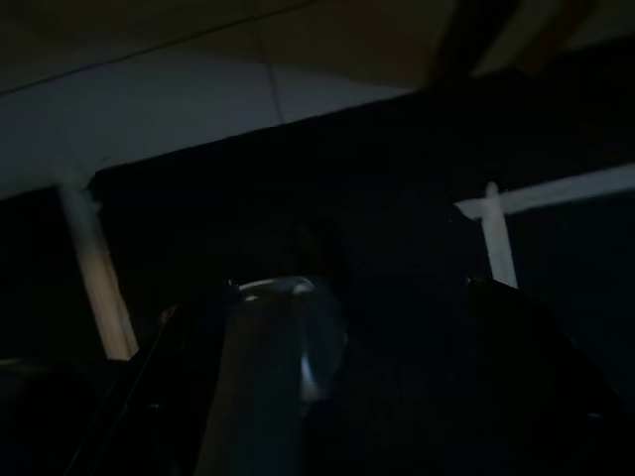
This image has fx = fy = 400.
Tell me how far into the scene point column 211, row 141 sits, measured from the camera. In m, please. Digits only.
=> 0.64
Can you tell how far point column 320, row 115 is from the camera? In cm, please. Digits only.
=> 62
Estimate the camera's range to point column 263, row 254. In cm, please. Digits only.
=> 63
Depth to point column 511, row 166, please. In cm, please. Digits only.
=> 60
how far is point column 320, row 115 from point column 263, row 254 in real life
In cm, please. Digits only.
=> 24
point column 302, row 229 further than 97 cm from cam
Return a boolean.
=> false
